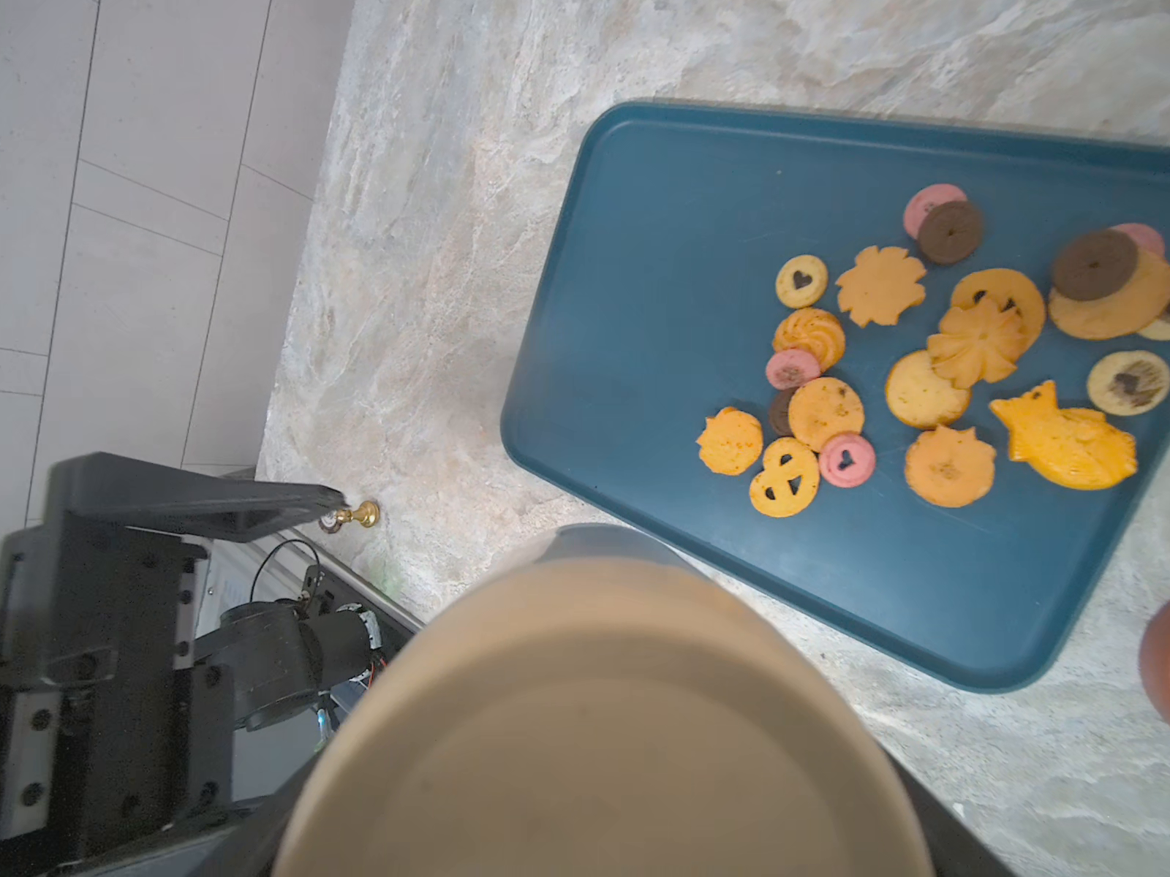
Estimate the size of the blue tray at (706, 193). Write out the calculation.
Physical span ≈ 40.1 cm
Edges: (575, 166), (1161, 455)
Apparent span = √((1161 − 575)² + (455 − 166)²) = 653 px
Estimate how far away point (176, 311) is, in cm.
53.8
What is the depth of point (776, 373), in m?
0.313
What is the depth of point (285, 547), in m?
0.574
